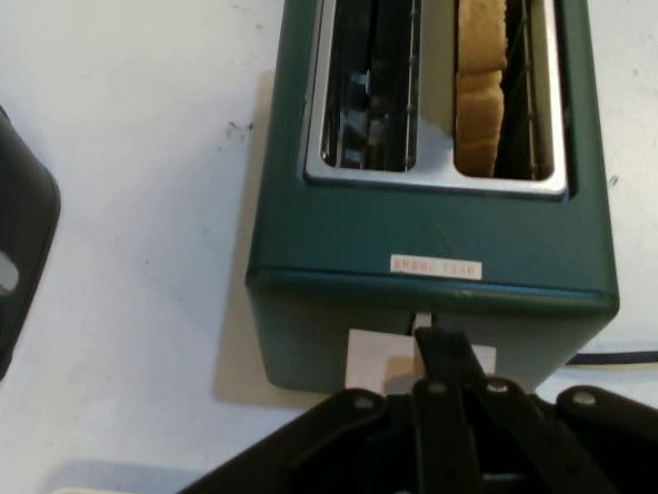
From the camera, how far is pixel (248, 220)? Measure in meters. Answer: Roughly 0.402 m
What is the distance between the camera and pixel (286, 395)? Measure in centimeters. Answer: Roughly 35.8 cm
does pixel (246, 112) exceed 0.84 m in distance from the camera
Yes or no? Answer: No
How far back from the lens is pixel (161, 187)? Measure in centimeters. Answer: Roughly 41.1 cm
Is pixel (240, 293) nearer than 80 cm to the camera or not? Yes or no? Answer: Yes
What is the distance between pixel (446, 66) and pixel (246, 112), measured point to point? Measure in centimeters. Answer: Roughly 20.6 cm
